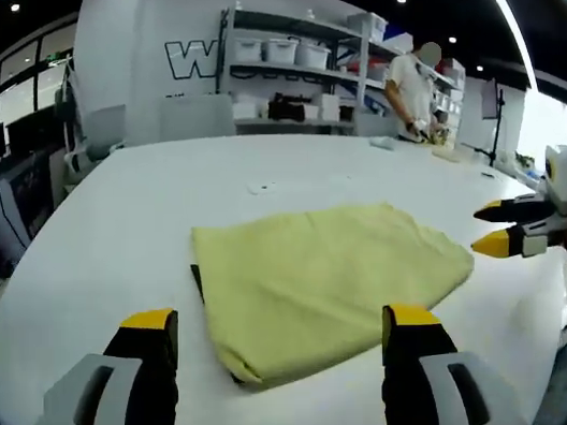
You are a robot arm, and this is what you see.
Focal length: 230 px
Along the camera's viewing axis, the large white desk at (x=127, y=240) is 0.27 metres out.
The surface at (x=104, y=93) is at a depth of 1.44 metres.
The large white desk at (x=127, y=240) and the folded yellow garment at (x=326, y=274) sit about 0.27 metres from each other.
Between the surface at (x=422, y=129) and the folded yellow garment at (x=326, y=274), the one more in the foreground is the folded yellow garment at (x=326, y=274).
Between the template at (x=198, y=276) and the surface at (x=219, y=216), the one that comes first in depth is the template at (x=198, y=276).
The 3D distance between the template at (x=198, y=276) and the surface at (x=270, y=113) comes to 2.03 metres.
